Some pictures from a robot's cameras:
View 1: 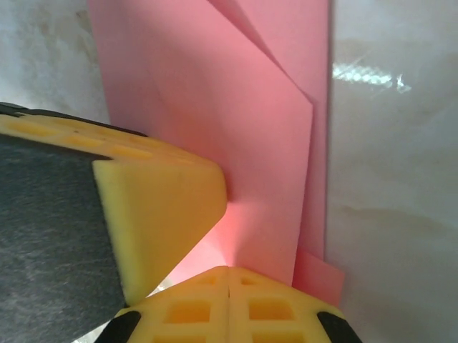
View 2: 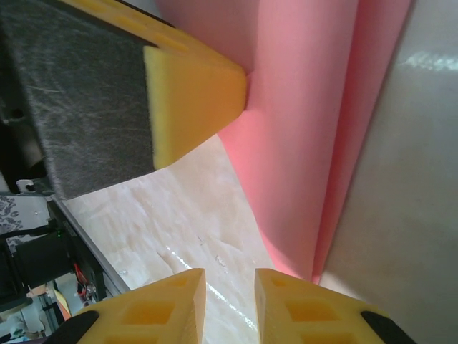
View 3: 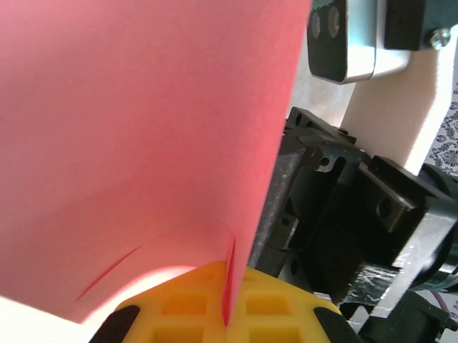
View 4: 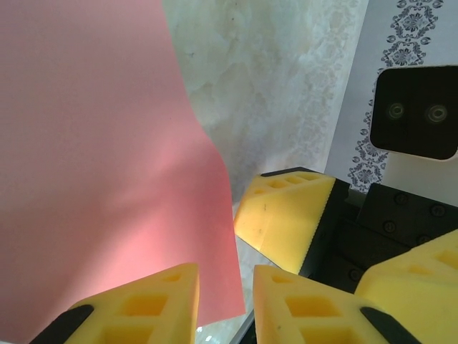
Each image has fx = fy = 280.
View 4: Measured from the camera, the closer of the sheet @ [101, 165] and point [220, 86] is the sheet @ [101, 165].
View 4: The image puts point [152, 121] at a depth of 10.6 cm.
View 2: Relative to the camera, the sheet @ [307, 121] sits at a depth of 8.4 cm.
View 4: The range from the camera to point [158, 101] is 10.5 cm.
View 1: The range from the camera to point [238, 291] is 7.2 cm.
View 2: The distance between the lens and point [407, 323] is 8.0 cm.
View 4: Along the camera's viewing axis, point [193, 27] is 11.0 cm out.
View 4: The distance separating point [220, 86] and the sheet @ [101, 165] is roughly 7.3 cm.
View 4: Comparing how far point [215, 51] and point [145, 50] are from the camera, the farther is point [215, 51].
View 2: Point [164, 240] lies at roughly 18.3 cm from the camera.
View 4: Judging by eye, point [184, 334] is 7.1 cm from the camera.
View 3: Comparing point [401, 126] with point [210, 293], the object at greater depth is point [401, 126].
